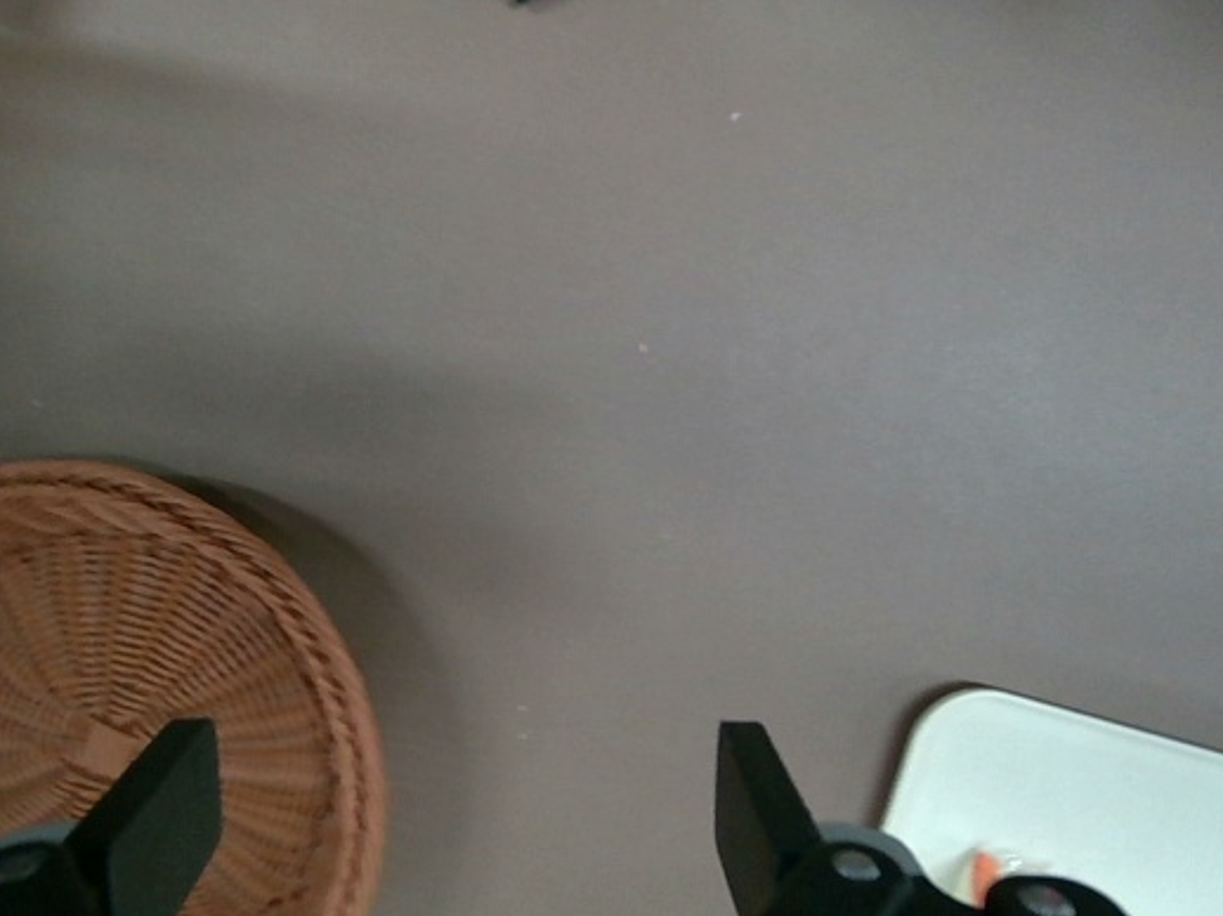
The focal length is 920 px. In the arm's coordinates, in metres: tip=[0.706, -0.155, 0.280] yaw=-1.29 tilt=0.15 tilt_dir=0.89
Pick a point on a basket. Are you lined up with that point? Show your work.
Basket: at (64, 695)
Spot straight below the gripper: (563, 526)
Error right in the picture ≈ -0.245 m
Error up in the picture ≈ -0.082 m
Picture right, in the arm's axes = (cos(yaw), sin(yaw)) = (cos(-1.29), sin(-1.29)) = (0.277, -0.961)
Picture up, in the arm's axes = (-sin(yaw), cos(yaw)) = (0.961, 0.277)
Move = error right × picture right + error up × picture up = -0.245 × (0.277, -0.961) + (-0.082) × (0.961, 0.277) = (-0.147, 0.213) m
New position = tip + move = (0.706, -0.155) + (-0.147, 0.213) = (0.559, 0.058) m
Distance to move = √((-0.147)² + 0.213²) = 0.259 m
Lined up (within 0.02 m)? 0.259 ≥ 0.02, so no
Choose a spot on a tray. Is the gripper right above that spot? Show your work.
Tray: at (1101, 784)
Spot straight below the gripper: (563, 526)
Error right in the picture ≈ 0.250 m
Error up in the picture ≈ -0.122 m
Picture right, in the arm's axes = (cos(yaw), sin(yaw)) = (cos(-1.29), sin(-1.29)) = (0.277, -0.961)
Picture up, in the arm's axes = (-sin(yaw), cos(yaw)) = (0.961, 0.277)
Move = error right × picture right + error up × picture up = 0.250 × (0.277, -0.961) + (-0.122) × (0.961, 0.277) = (-0.048, -0.274) m
New position = tip + move = (0.706, -0.155) + (-0.048, -0.274) = (0.658, -0.429) m
Distance to move = √((-0.048)² + (-0.274)²) = 0.278 m
Lined up (within 0.02 m)? 0.278 ≥ 0.02, so no
